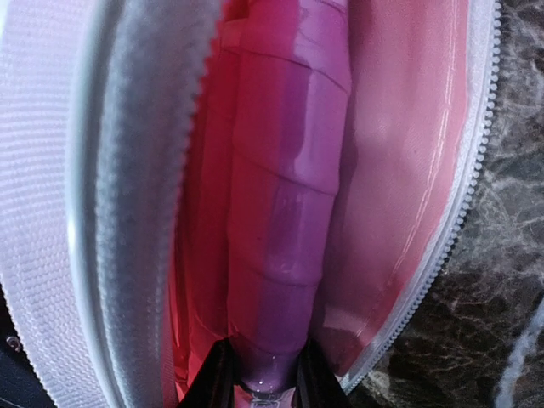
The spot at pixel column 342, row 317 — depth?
Approx. 74 mm.
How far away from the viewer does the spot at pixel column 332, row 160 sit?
Approx. 59 mm.
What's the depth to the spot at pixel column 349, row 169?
Approx. 67 mm.
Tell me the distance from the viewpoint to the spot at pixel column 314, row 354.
Approx. 70 mm.
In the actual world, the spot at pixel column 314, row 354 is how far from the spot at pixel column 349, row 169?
Approx. 49 mm.
